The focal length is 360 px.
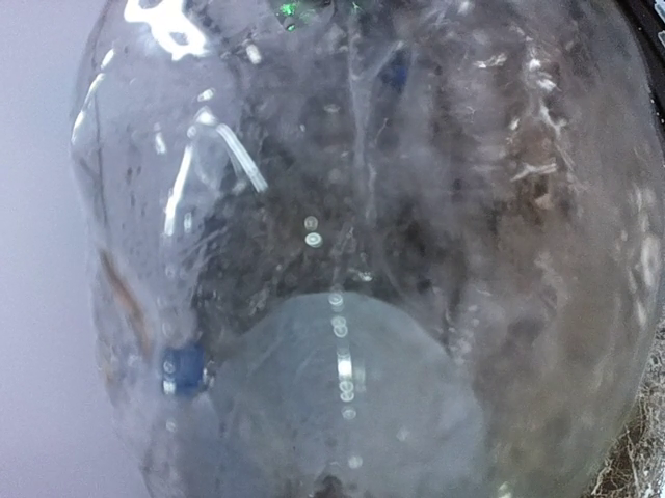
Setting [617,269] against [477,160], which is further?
[477,160]

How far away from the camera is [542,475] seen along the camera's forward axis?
0.656 ft

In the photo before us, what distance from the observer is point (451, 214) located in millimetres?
341

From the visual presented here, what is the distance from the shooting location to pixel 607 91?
254mm

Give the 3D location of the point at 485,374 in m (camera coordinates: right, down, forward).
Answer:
(0.135, 0.104, 0.266)

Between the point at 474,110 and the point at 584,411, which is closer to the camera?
the point at 584,411

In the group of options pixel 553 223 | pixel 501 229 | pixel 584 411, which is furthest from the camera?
pixel 501 229

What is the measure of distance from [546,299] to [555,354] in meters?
0.046

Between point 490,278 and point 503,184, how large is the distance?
0.095 meters

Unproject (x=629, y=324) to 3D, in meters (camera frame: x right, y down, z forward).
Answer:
(0.232, 0.057, 0.198)

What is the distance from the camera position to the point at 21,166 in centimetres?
41.8

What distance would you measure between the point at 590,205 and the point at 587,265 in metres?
0.054

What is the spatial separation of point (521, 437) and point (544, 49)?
15.99 inches

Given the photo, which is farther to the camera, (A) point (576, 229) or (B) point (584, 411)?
(A) point (576, 229)

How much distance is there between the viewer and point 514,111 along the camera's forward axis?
32.5 cm

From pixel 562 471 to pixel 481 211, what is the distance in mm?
244

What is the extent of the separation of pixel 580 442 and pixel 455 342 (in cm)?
14.2

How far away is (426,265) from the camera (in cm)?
34.1

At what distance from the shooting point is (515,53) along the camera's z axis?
341mm

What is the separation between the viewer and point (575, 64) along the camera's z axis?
0.934 feet

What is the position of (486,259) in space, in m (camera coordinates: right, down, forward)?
(0.147, 0.009, 0.300)

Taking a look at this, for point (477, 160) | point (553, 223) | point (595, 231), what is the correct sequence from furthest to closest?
point (477, 160) > point (553, 223) > point (595, 231)

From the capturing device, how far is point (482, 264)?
0.991 feet
